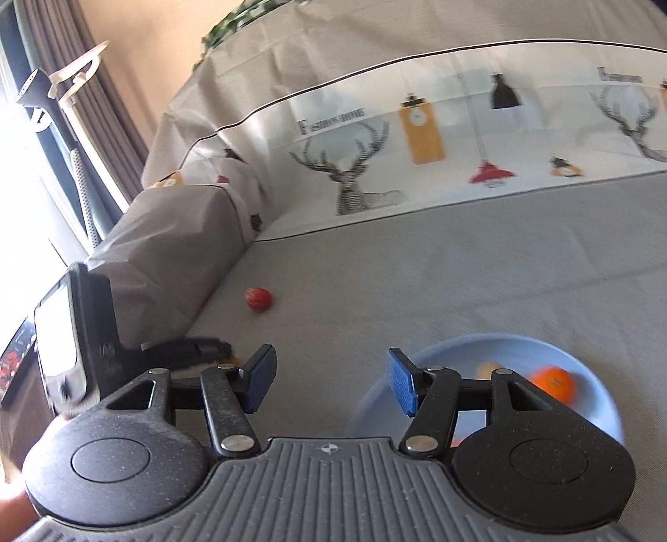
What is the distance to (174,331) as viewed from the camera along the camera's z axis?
37.2 centimetres

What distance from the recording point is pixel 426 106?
46.9cm

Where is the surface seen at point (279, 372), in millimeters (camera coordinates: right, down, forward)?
(-52, 97, 316)

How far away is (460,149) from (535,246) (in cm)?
25.6

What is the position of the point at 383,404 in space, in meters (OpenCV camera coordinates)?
(0.041, 0.095, 0.224)

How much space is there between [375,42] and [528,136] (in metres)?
0.317

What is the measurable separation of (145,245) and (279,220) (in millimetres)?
290

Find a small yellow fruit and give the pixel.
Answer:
[488, 369]

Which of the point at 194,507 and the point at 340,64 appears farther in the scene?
the point at 340,64

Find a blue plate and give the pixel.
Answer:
(589, 400)

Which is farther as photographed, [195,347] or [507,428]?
[195,347]

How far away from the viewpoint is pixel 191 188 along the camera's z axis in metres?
0.465

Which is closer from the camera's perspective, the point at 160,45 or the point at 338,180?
the point at 338,180

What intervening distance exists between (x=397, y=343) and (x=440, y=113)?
41.2 cm

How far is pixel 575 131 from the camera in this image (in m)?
0.386

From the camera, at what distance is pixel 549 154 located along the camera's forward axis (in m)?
0.416

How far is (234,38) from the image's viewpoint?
1.645 ft

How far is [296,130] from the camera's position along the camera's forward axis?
1.816 feet

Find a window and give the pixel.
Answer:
(21, 187)

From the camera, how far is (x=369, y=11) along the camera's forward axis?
407 mm
